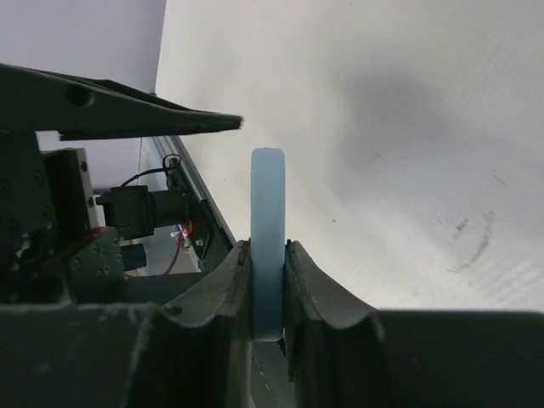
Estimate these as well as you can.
What is the depth value of point [303, 320] in m?
roughly 0.066 m
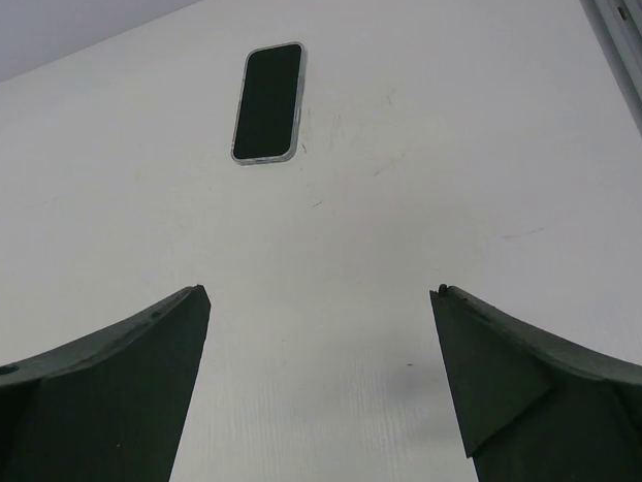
What is the depth value of point [119, 150] in m?
roughly 0.523 m
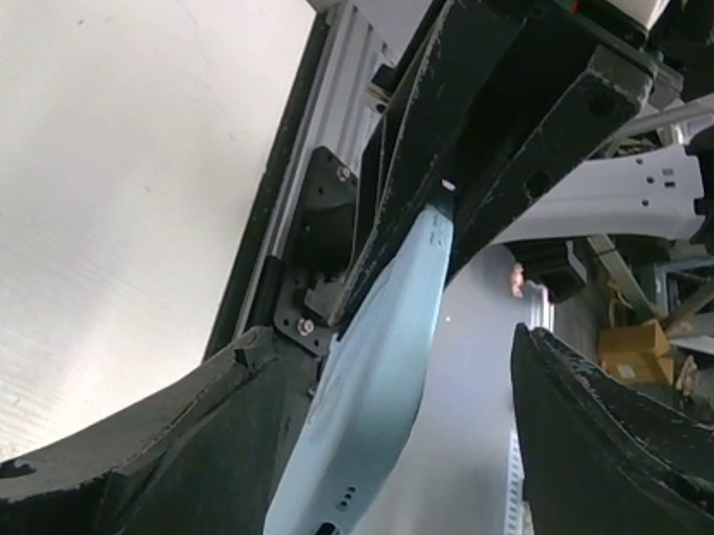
What is the depth value of point [599, 135] in m?
roughly 0.204 m
